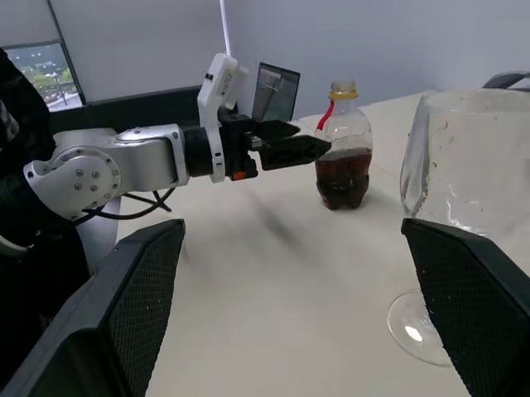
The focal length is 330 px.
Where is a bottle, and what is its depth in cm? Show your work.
Location: (343, 179)
Endpoints: (344, 82), (344, 205)
Apparent span = 205 - 82 = 123 px
Real span ≈ 13.9 cm
Depth = focal length × real span / apparent span = 330 × 13.9 / 123 = 37.3 cm
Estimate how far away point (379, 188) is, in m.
0.429
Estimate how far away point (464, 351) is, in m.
0.073
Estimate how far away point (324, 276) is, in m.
0.305
